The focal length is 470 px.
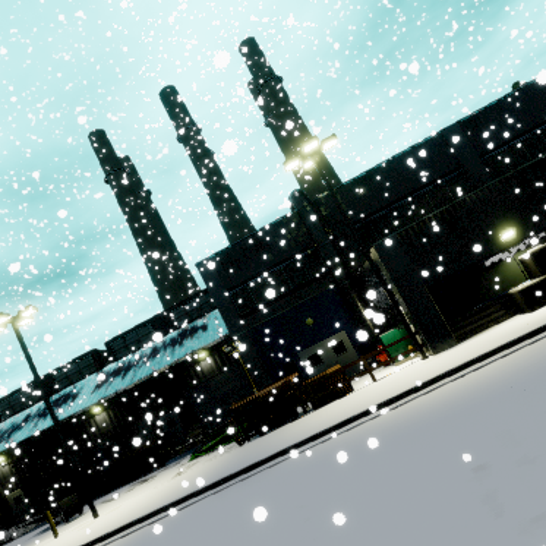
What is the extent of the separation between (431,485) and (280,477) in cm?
580

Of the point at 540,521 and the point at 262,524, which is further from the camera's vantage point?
the point at 262,524

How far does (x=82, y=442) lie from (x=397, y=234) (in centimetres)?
2895

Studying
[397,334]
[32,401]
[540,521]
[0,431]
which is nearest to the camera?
[540,521]

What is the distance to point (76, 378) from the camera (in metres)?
38.6

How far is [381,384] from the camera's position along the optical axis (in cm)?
1808

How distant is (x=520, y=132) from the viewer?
28236 millimetres

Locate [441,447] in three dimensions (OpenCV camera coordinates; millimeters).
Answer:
(3112, 3313, 8887)

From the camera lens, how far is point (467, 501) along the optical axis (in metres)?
6.28

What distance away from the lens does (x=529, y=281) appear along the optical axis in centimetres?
1839

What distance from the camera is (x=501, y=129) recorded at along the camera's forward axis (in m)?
28.3

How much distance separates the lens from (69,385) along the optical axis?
38391mm

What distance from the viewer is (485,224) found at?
19618mm

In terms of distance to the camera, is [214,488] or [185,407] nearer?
[214,488]

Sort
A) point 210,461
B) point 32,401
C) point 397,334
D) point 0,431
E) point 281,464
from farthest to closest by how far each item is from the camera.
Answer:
1. point 32,401
2. point 0,431
3. point 397,334
4. point 210,461
5. point 281,464

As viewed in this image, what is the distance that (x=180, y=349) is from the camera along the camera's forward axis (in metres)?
30.8

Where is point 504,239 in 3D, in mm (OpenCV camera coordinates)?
(8852, -1170, 19345)

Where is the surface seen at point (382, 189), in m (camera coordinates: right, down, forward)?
(6.17, -4.64, 28.35)

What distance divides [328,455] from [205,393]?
23993mm

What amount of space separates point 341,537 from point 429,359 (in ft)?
41.4

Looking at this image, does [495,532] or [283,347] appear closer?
[495,532]

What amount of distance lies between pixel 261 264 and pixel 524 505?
23.2 metres

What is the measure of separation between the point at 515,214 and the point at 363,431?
38.0ft
